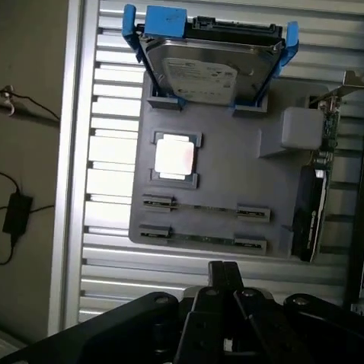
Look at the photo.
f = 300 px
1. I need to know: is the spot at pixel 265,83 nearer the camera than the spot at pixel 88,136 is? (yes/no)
Yes
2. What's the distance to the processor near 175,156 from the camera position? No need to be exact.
34 centimetres
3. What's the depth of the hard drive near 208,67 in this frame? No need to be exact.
24 centimetres
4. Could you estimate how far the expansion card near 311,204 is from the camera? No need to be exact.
27 centimetres
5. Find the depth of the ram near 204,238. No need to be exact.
35 centimetres
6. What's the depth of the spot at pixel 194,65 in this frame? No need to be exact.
23 centimetres
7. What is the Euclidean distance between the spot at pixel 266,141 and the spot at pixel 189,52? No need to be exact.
14 centimetres
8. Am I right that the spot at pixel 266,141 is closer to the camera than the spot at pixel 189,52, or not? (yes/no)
No
